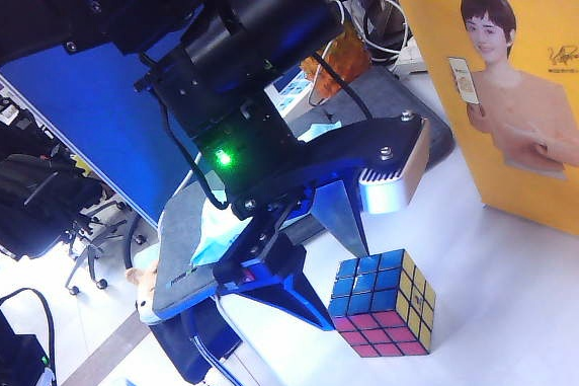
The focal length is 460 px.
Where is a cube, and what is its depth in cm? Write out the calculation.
Location: (382, 306)
Endpoints: (379, 254), (384, 356)
Size in pixels = √((384 - 379)² + (356 - 254)²) = 102 px
Physical size ≈ 7.8 cm
Depth = focal length × physical size / size in pixels = 460 × 7.8 / 102 = 35.2 cm
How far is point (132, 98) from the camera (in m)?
0.769
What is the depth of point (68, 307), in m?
3.238
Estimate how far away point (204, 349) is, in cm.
107.8
